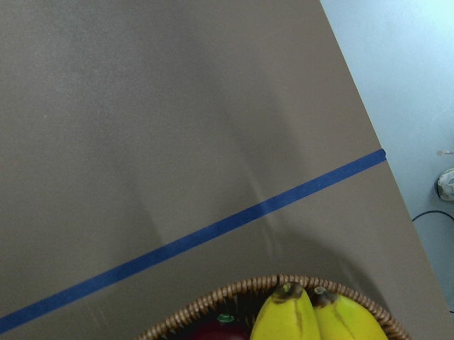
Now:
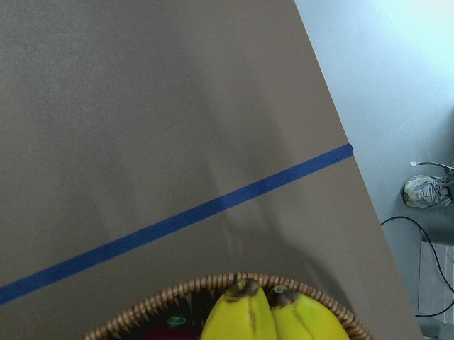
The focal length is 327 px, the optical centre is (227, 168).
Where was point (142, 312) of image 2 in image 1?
[196, 311]
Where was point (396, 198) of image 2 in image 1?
[429, 192]
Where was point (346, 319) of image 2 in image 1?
[383, 317]
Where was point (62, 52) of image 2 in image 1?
[114, 76]
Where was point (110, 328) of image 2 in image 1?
[168, 324]
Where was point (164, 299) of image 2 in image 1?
[215, 299]
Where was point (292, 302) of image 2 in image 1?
[332, 302]
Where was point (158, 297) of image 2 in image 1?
[209, 297]
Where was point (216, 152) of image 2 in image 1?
[255, 162]
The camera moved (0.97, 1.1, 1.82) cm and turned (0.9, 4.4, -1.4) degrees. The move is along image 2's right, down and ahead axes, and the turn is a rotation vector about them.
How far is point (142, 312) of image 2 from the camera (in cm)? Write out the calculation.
Same point in image 1: (196, 311)
Lens distortion: small
Without the rotation = (196, 311) rotated by (-0.9, -4.4, 1.4) degrees = (166, 318)
Disparity in x = 166 − 142 = 24 px
Pixels from centre = 166 − 227 = -61 px
Depth = (focal length × move right − pixels from centre × move ahead) ÷ disparity = (327 × 0.97 − (-61) × 1.82) ÷ 24 = (317.19 − (-111.02)) ÷ 24 = 428.21 ÷ 24 = 17.8 cm
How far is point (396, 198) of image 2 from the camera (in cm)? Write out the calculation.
Same point in image 1: (429, 192)
Lens distortion: small
Without the rotation = (429, 192) rotated by (-0.9, -4.4, 1.4) degrees = (395, 200)
Disparity in y = 200 − 198 = 2 px, too small to triangulate
Depth by eye ≈ 124.4 cm
